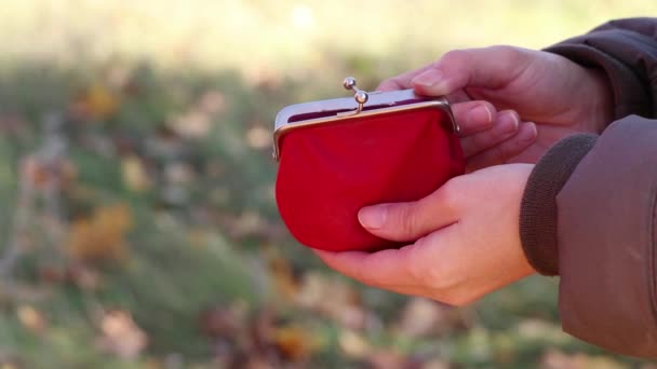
The red coin purse lies at roughly 0.69 metres from the camera.
The true width of the red coin purse is 0.10 metres.
